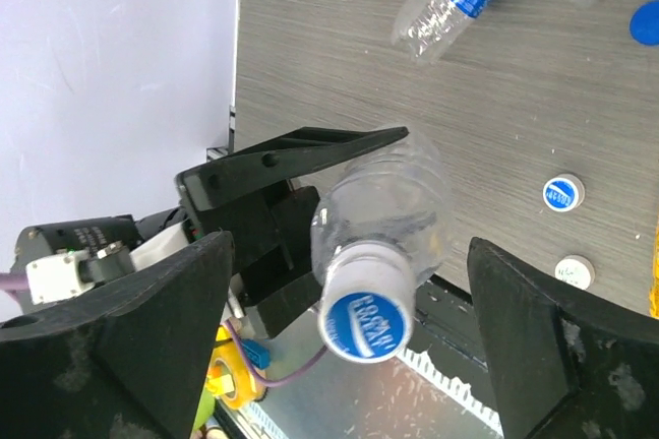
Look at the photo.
Input: By how much, and which way, is the blue-and-white bottle cap at (564, 189) off to the side of the gripper? Use a full sentence.
Output: Compared with the fingertips, the blue-and-white bottle cap at (564, 189) sits off to the side by 177 mm right.
Input: Is the blue cap at (657, 17) rightward of where the gripper currently is?
Output: Yes
Input: how far till the fingertips are even with the blue-and-white bottle cap at (564, 189)
Use a full sentence.
Output: Only counting the approach direction, the blue-and-white bottle cap at (564, 189) is forward of the fingertip plane by 155 mm.
Input: In this image, how far are the gripper's fingertips from the white cap at (370, 287)? Use a full sentence.
Output: Distance from the claw tips to the white cap at (370, 287) is estimated at 23 mm.
